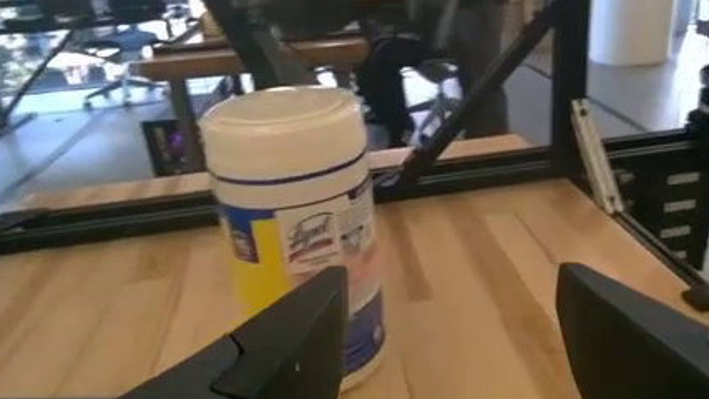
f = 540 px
Prompt: What's the distance to pixel (507,295) from the camera position? I need it in inches.
Response: approx. 19.4 inches

Prompt: What's the depth of pixel (542,266) in this frame? I need it in inches.
Response: approx. 20.6 inches

Prompt: In terms of distance from the camera, does pixel (435,295) exceed pixel (474,107)? Reply YES or NO.
Response: NO

Prompt: Compared with pixel (304,226), is pixel (115,19) farther from the camera? Reply YES or NO.
Response: YES

